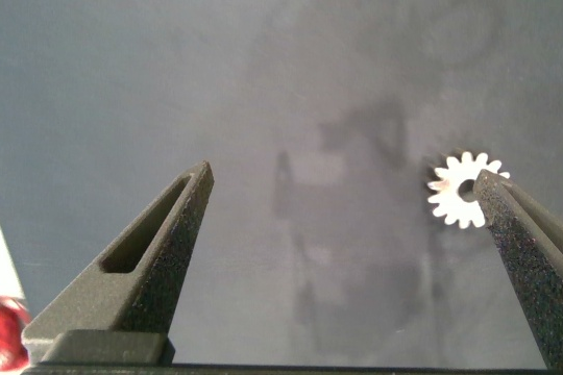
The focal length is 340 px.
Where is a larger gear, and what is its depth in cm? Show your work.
Pixel: (463, 211)
Opposite edges: (445, 223), (482, 153)
Apparent span = √((482 − 445)² + (223 − 153)²) = 79 px
Real span ≈ 5.4 cm
Depth = focal length × real span ÷ apparent span = 340 × 5.4 ÷ 79 = 23.2 cm
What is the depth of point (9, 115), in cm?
28.0
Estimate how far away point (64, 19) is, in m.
0.26
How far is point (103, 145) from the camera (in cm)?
27.5
